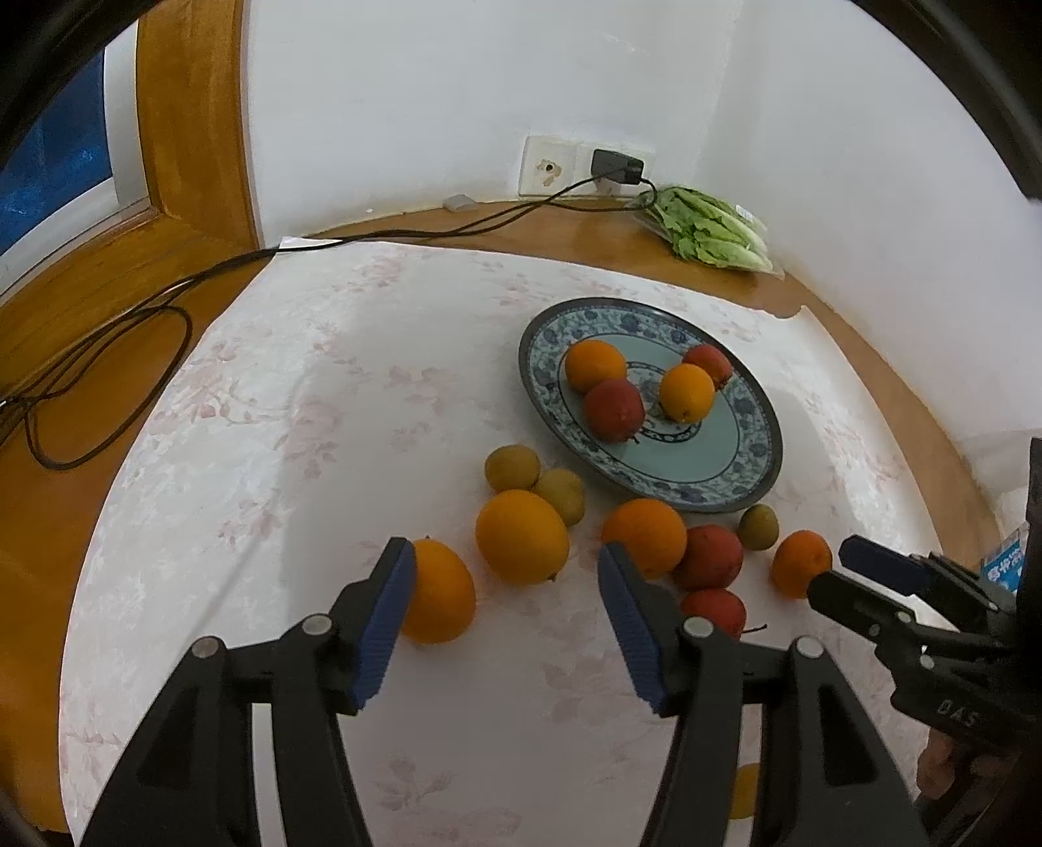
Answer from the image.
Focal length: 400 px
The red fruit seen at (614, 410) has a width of 1 in.
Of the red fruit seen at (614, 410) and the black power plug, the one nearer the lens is the red fruit.
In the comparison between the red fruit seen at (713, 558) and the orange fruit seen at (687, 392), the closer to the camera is the red fruit.
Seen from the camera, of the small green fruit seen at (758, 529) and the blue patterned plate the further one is the blue patterned plate.
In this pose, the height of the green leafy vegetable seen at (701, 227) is 3 in.
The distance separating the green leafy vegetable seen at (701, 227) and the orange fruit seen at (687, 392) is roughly 14 in.
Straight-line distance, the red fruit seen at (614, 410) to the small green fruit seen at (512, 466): 2 in.
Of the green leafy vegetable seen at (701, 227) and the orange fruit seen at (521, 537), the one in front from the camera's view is the orange fruit.
